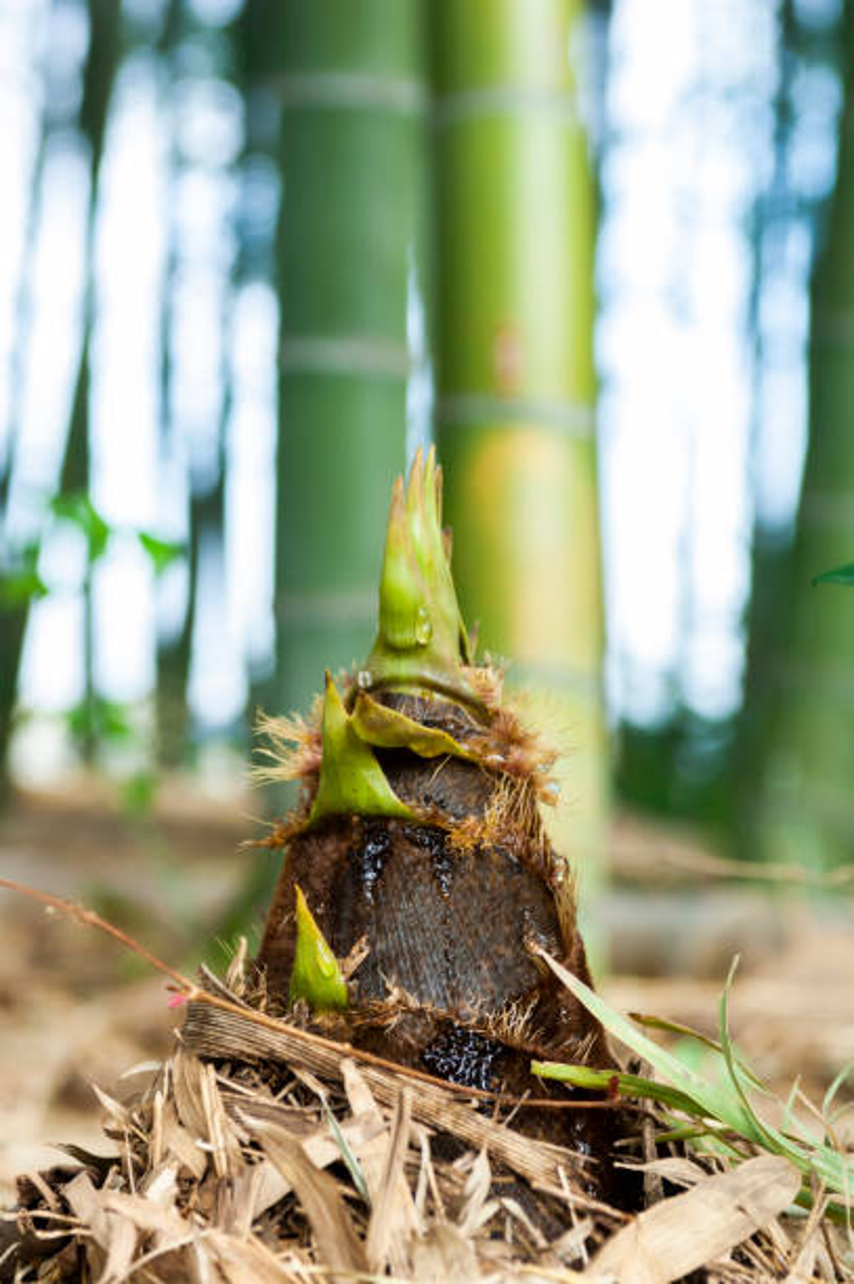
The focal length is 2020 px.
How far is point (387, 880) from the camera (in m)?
0.67
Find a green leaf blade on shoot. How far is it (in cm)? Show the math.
Pixel: (315, 966)
Endpoints: (296, 888), (326, 1010)
Apparent span = sqrt((326 - 296)**2 + (1010 - 888)**2) = 126 px
Actual span ~ 4.0 cm
Depth = focal length * actual span / apparent span = 2020 * 4.0 / 126 = 64.1 cm
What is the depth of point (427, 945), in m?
0.66
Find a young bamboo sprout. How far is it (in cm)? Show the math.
Pixel: (433, 854)
Endpoints: (395, 489), (590, 1188)
Apparent span = sqrt((590 - 395)**2 + (1188 - 489)**2) = 726 px
Actual span ~ 24.0 cm
Depth = focal length * actual span / apparent span = 2020 * 24.0 / 726 = 66.8 cm
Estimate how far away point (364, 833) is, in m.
0.67
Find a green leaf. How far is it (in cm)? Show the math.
Pixel: (420, 596)
Endpoints: (416, 454), (424, 689)
Apparent span = sqrt((424 - 416)**2 + (689 - 454)**2) = 235 px
Actual span ~ 8.0 cm
Depth = focal length * actual span / apparent span = 2020 * 8.0 / 235 = 68.8 cm
